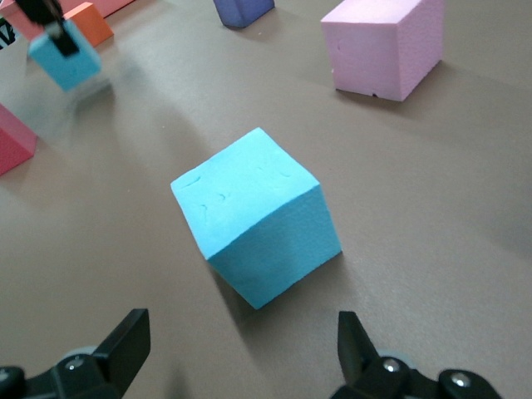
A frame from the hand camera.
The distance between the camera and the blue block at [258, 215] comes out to 5.6 in.
